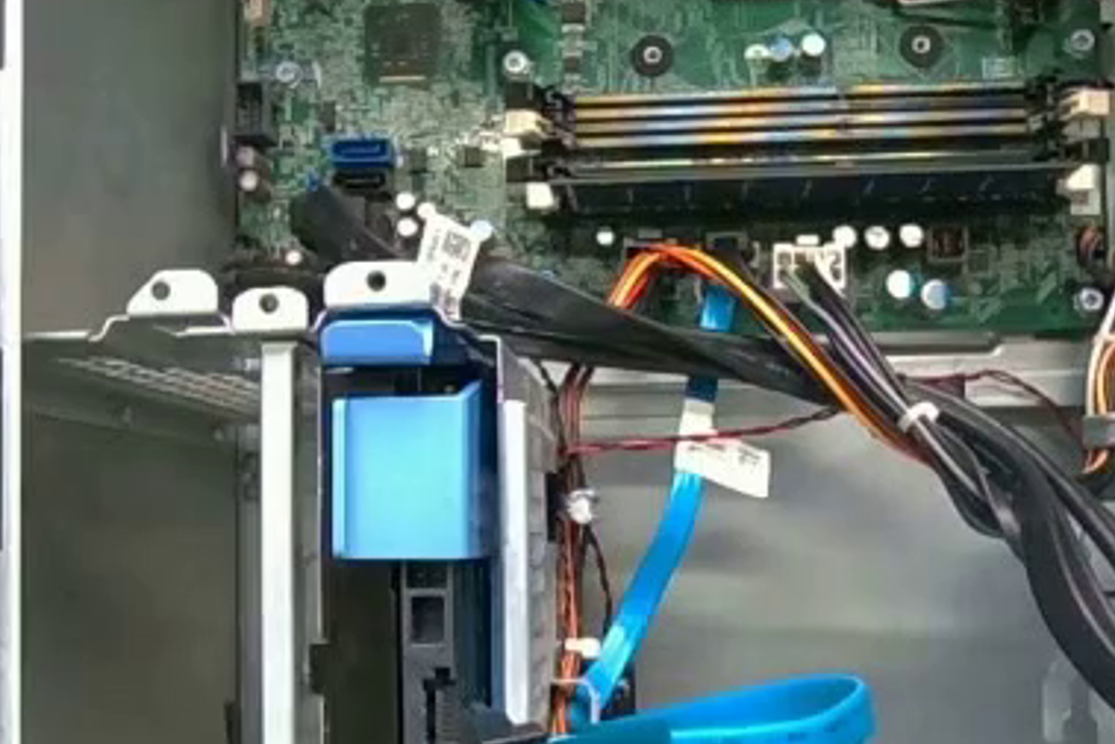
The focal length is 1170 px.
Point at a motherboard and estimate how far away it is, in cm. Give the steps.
Location: (589, 10)
Opposite edges: (241, 35), (1100, 52)
Apparent size = sqrt((1100 - 241)**2 + (52 - 35)**2) = 859 px
Physical size ~ 24.2 cm
Depth = focal length * physical size / apparent size = 1170 * 24.2 / 859 = 33.0 cm
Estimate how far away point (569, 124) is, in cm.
32.1
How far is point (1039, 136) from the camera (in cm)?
31.7
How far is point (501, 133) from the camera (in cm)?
33.2
